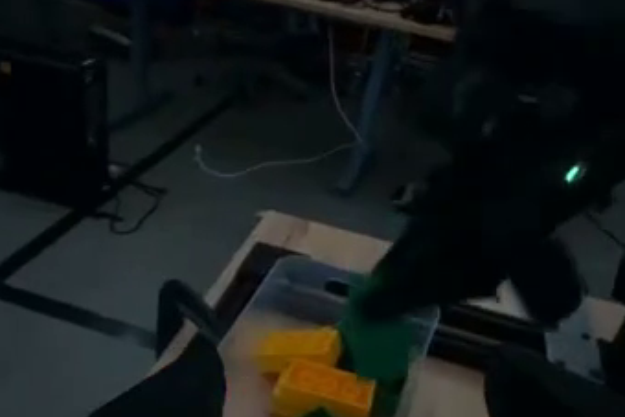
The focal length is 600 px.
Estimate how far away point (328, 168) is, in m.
2.874
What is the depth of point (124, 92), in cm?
312.3
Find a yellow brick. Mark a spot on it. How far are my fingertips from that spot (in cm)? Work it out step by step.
Where the fingertips would meet: at (364, 375), depth ≈ 11.0 cm
Yellow brick: at (315, 386), depth ≈ 43.1 cm
Forward = object depth - fingertip depth = 43.1 - 11.0 = 32.1 cm
Right of the fingertips ≈ -0.6 cm
Down from the fingertips ≈ 6.4 cm
Straight-line distance = sqrt(forward^2 + right^2 + down^2) = sqrt(32.1^2 + (-0.6)^2 + 6.4^2) = 32.7 cm
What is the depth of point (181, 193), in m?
2.446
